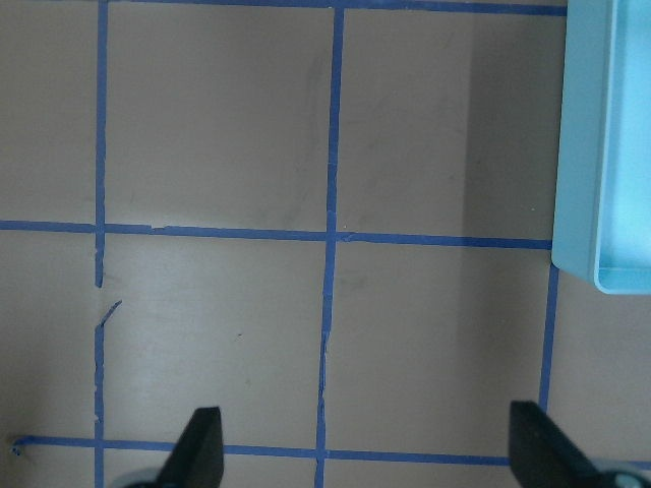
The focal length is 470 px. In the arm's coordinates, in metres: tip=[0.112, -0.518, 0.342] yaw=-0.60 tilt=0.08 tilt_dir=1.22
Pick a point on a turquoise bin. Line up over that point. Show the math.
Turquoise bin: at (602, 168)
Where the gripper would land: (346, 292)
Offset right in the image ≈ 0.217 m
Offset up in the image ≈ 0.116 m
Image right, in the arm's axes = (cos(yaw), sin(yaw)) = (cos(-0.60), sin(-0.60)) = (0.825, -0.565)
Image up, in the arm's axes = (-sin(yaw), cos(yaw)) = (0.565, 0.825)
Move = offset right × image right + offset up × image up = 0.217 × (0.825, -0.565) + 0.116 × (0.565, 0.825) = (0.245, -0.027) m
Goal = tip + move = (0.112, -0.518) + (0.245, -0.027) = (0.357, -0.545) m
Distance to move = √(0.245² + (-0.027)²) = 0.246 m
Already lined up (within 0.02 m)? 0.246 ≥ 0.02, so no
